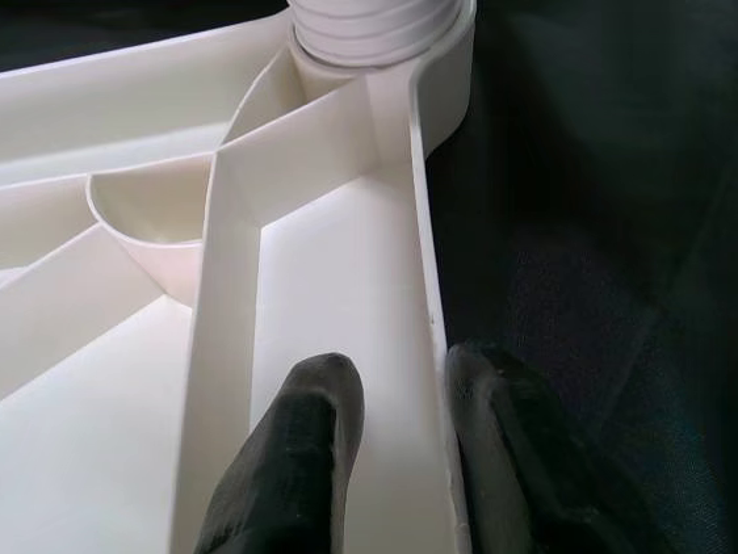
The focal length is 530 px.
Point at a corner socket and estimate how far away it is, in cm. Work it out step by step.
Pixel: (376, 26)
Edges: (294, 34), (441, 34)
Size in pixels = 441 - 294 = 147 px
Real size: about 4.3 cm
Depth = focal length * real size / size in pixels = 530 * 4.3 / 147 = 15.5 cm
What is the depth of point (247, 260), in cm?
17.3
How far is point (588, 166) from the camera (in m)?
0.16
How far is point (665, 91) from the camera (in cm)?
16.8
